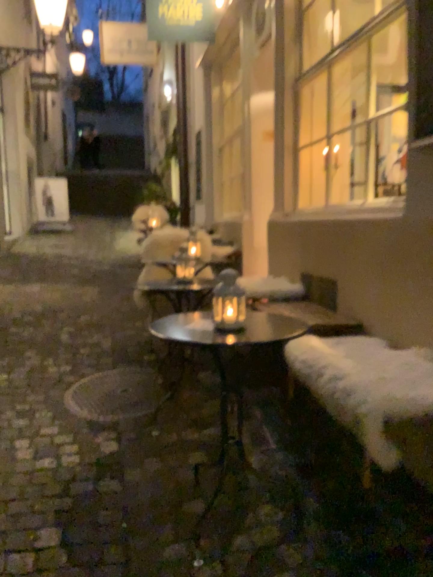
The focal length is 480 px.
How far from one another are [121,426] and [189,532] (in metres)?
0.84

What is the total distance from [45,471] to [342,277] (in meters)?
1.74

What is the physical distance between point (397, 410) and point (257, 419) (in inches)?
42.7

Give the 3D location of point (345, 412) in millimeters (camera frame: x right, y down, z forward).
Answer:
(476, 479, 1771)

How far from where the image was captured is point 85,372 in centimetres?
312

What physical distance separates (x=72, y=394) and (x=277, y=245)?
71.7 inches

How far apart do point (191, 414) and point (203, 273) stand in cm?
77

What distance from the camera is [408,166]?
1.98 meters

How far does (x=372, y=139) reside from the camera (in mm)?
2574

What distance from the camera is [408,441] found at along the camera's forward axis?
207 cm

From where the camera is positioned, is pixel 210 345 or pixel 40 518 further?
pixel 40 518

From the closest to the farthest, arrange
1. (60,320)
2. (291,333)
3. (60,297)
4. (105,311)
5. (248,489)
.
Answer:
(291,333) → (248,489) → (60,320) → (105,311) → (60,297)

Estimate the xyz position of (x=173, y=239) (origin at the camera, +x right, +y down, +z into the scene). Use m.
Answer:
(-0.31, -0.32, 3.57)

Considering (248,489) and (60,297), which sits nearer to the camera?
(248,489)

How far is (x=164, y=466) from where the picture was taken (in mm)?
2131

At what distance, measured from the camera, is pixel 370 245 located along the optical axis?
7.61ft

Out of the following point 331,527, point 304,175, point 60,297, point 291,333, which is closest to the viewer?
point 291,333

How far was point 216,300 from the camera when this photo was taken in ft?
5.37

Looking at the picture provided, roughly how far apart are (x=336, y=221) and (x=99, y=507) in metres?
1.83

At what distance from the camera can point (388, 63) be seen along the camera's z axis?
95.7 inches

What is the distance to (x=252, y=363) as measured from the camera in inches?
123

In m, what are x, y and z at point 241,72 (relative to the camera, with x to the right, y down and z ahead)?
(0.27, -2.17, 4.98)

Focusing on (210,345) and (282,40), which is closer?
(210,345)
